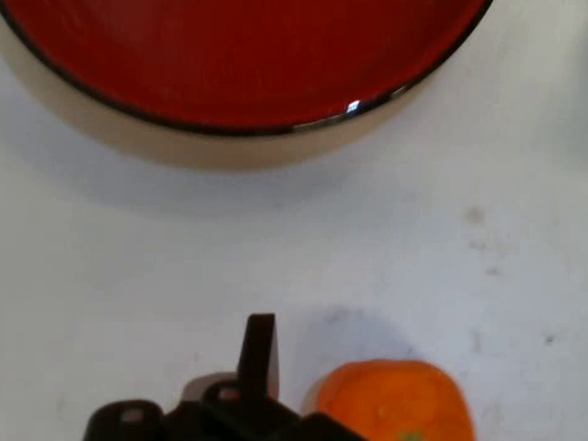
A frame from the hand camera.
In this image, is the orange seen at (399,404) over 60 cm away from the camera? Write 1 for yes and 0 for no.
0

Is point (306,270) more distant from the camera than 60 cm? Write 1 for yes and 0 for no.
0

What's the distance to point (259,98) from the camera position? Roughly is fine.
34 cm

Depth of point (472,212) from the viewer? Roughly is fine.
34 cm

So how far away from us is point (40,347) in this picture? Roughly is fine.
32 cm

